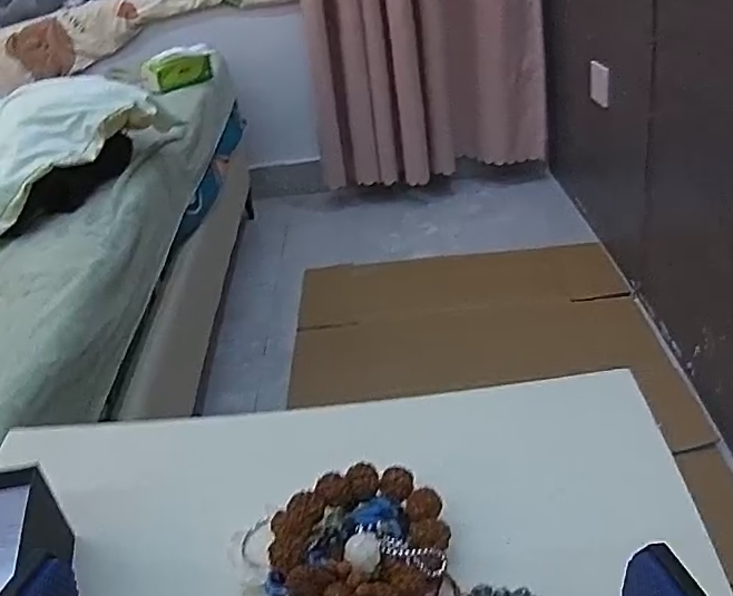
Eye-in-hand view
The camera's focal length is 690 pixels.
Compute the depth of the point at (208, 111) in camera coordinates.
The depth is 136.8 cm.
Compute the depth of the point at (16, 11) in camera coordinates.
The depth is 190.5 cm.
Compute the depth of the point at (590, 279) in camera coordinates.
The depth is 140.6 cm.
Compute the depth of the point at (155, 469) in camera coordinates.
The depth is 41.3 cm.
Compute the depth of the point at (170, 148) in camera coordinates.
The depth is 109.7 cm.
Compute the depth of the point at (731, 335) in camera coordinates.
The depth is 93.6 cm.
